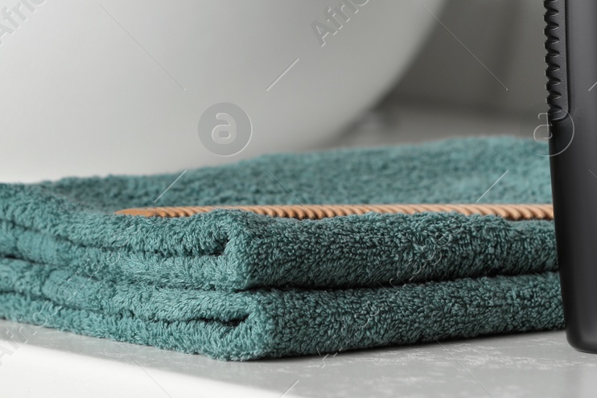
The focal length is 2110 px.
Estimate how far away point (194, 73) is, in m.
0.833
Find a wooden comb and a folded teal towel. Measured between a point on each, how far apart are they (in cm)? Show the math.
Wooden comb: pixel (349, 208), depth ≈ 68.2 cm
Folded teal towel: pixel (257, 256), depth ≈ 60.9 cm
Difference across the image ≈ 2.6 cm
Depth difference = 68.2 - 60.9 = 7.3 cm
Total distance = √(difference across the image² + depth difference²) = √(2.6² + 7.3²) = 7.7 cm
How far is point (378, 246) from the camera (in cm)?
63.5
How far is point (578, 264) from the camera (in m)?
0.618
